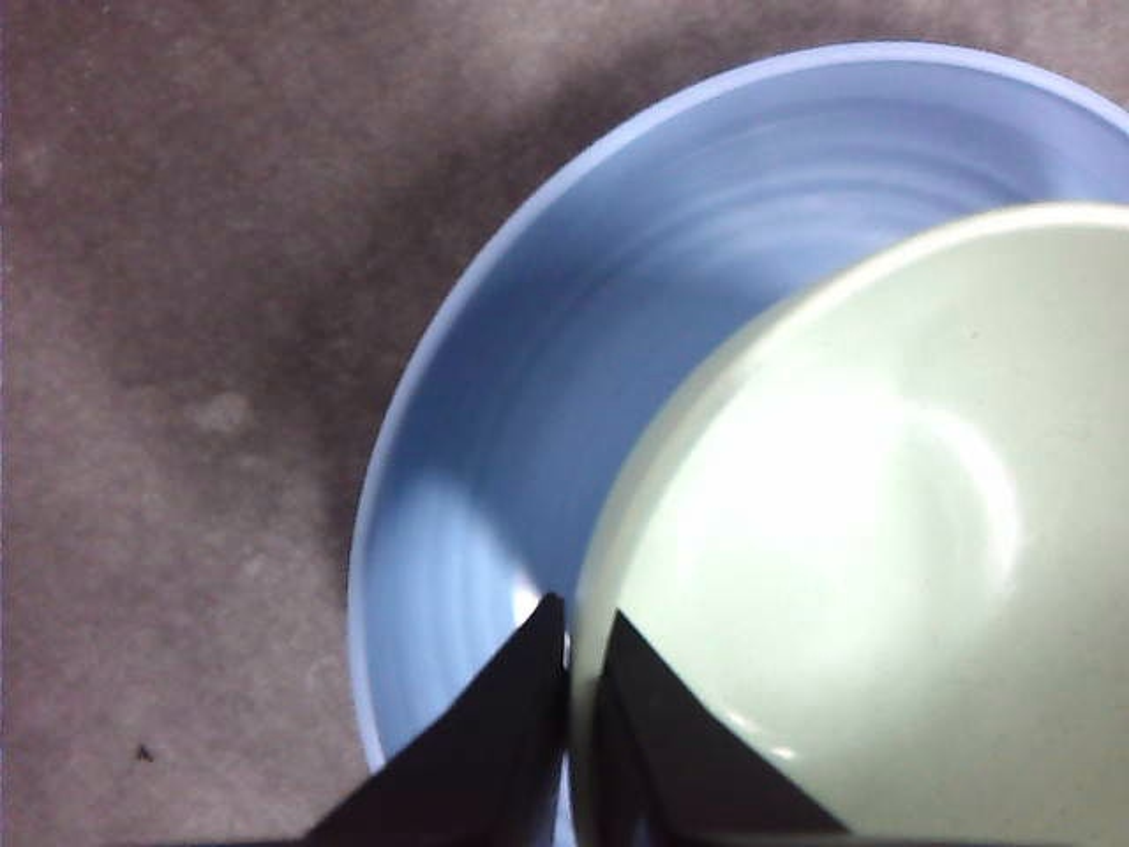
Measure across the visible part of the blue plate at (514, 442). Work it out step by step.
True size ≈ 15.4 cm
Edges: (352, 555), (1012, 60)
Size in the image = √((1012 − 352)² + (555 − 60)²) = 825 px
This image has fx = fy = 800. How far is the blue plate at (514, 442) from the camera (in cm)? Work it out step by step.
Depth = focal length × true size / size in the image = 800 × 15.4 / 825 = 14.9 cm
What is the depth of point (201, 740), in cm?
16.2
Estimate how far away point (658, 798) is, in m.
0.07
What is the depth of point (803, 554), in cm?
16.7
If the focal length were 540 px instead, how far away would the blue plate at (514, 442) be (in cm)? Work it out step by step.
Depth = focal length × true size / size in the image = 540 × 15.4 / 825 = 10.1 cm
